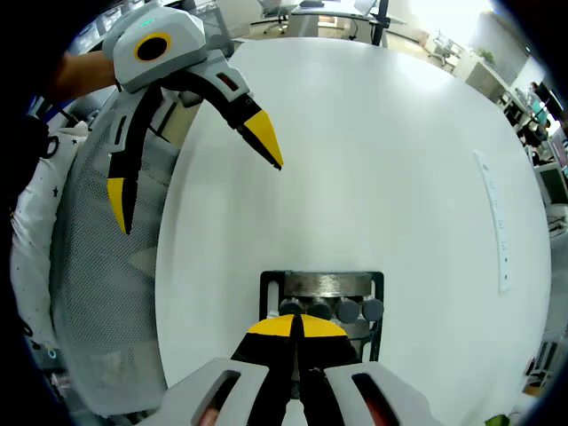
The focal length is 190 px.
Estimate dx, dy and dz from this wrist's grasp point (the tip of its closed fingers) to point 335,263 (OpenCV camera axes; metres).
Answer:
(0.044, -0.021, 0.079)

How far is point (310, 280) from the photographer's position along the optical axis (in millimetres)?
159

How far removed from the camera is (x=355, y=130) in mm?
250

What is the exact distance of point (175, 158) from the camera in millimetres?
260

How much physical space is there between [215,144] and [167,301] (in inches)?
9.46

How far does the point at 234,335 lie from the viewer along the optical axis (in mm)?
188

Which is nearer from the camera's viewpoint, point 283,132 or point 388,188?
point 388,188

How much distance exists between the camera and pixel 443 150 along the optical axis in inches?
9.44

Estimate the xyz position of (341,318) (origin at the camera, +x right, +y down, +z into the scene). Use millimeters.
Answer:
(38, 71, 131)

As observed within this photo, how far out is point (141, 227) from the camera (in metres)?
0.221

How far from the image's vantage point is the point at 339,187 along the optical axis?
0.227 m

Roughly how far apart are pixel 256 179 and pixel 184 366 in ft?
0.927

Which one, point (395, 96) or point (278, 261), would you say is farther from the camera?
point (395, 96)

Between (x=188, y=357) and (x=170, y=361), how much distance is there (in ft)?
0.134

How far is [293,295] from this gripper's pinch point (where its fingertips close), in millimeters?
31

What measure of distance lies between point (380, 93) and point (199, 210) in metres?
0.387

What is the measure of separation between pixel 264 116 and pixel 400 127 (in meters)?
0.254

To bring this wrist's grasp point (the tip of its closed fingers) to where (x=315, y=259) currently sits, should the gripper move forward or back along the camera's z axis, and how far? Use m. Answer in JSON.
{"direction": "forward", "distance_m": 0.081}

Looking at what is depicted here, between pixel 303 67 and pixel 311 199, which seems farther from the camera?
pixel 303 67

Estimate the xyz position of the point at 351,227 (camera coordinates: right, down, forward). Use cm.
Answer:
(6.8, 0.1, 21.4)

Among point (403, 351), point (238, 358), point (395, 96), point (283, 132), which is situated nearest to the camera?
point (238, 358)

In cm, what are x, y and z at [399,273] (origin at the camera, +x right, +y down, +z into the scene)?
(13.0, 5.7, 19.7)

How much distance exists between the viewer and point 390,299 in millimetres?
190

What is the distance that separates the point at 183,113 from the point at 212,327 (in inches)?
69.32

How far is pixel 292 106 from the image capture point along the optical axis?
0.267m

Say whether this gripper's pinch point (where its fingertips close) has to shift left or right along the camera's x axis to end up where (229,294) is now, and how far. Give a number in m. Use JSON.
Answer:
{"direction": "left", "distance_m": 0.078}

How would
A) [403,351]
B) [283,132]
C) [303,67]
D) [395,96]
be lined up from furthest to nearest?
[303,67] > [395,96] > [283,132] > [403,351]
